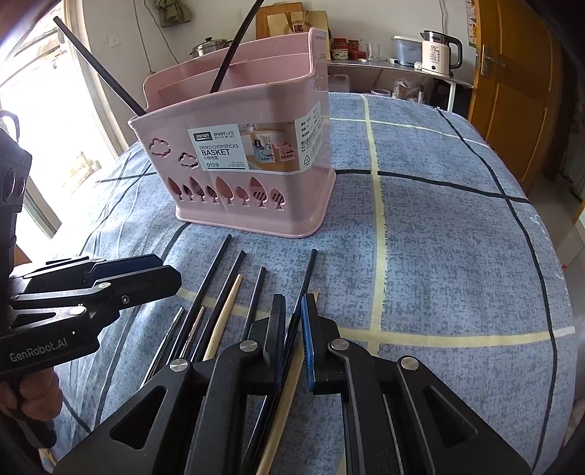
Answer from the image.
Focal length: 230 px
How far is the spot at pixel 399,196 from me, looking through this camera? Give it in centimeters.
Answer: approx. 17.6 centimeters
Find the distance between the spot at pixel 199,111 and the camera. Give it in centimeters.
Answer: approx. 10.5 centimeters
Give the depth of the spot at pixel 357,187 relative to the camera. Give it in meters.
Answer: approx. 0.190 meters
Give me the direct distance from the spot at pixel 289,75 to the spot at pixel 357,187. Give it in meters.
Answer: approx. 0.112 meters
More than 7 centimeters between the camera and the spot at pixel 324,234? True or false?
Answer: true
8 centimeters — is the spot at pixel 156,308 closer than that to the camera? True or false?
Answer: false
